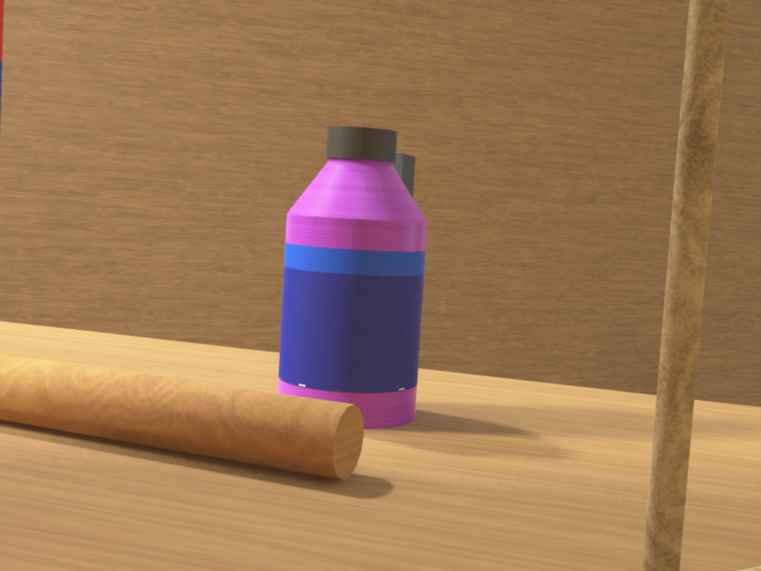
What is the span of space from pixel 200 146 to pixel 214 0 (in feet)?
1.757

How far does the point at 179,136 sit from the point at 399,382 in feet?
11.096

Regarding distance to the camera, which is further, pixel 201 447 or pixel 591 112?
pixel 591 112

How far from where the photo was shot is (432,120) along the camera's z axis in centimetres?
400.0

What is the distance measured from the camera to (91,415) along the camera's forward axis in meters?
0.353

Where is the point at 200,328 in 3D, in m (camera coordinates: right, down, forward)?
(-0.682, 0.164, 3.754)

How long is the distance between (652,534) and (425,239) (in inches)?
8.97

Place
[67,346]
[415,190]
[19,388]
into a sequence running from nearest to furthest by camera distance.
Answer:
[19,388] → [67,346] → [415,190]

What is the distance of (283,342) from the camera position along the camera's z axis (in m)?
0.420

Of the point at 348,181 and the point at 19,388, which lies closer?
the point at 19,388

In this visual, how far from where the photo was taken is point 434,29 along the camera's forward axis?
13.004ft

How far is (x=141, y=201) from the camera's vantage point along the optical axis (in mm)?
3633

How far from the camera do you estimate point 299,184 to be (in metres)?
3.833

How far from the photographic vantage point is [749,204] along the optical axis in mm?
4587

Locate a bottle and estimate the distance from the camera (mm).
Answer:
(354, 282), 399 mm

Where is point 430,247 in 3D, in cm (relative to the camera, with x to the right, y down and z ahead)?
(20.5, -15.3, 405.1)

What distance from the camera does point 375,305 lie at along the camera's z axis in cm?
40.2

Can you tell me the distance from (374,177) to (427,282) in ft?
11.999
